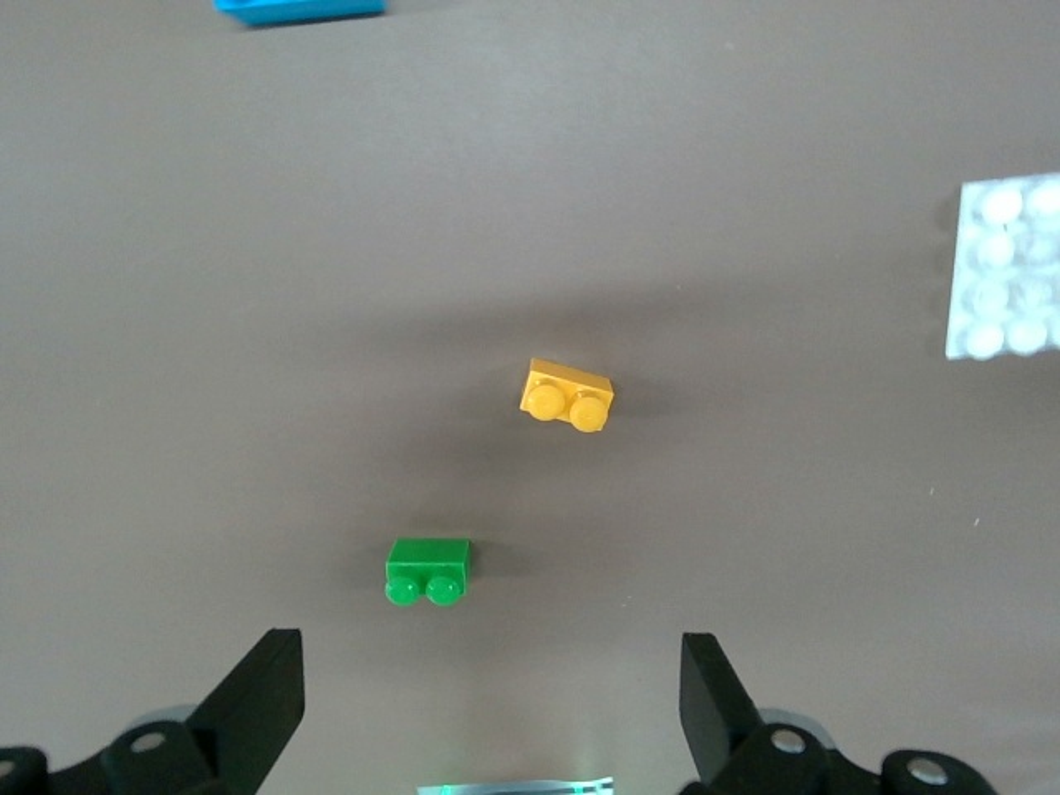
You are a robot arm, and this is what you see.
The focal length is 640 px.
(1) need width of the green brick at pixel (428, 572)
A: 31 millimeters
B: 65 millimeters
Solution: B
